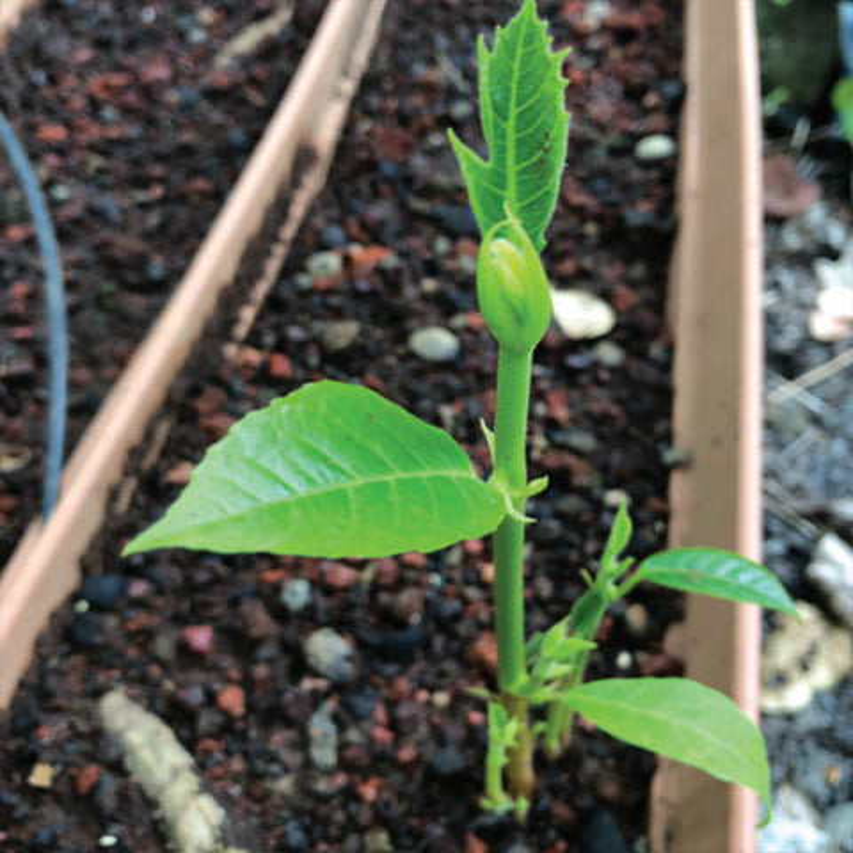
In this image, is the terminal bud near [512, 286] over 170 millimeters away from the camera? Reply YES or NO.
YES.

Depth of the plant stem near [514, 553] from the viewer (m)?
0.466

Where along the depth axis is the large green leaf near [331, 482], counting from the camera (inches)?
15.3

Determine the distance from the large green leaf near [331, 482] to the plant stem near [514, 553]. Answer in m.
0.094

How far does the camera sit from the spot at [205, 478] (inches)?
14.6

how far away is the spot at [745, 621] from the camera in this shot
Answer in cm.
56.1

